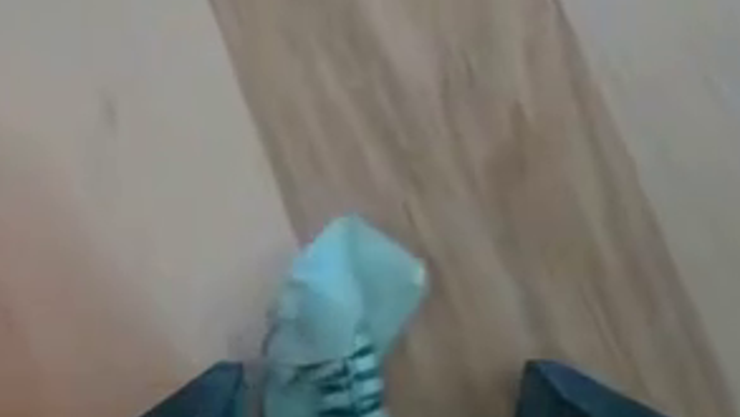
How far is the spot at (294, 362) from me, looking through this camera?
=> approximately 3.8 in
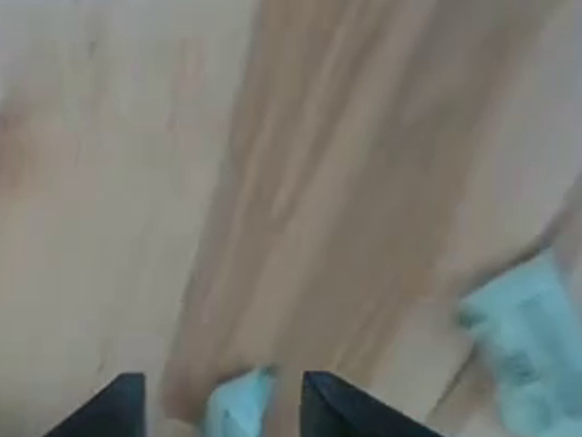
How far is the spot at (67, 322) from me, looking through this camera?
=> approximately 7.1 in
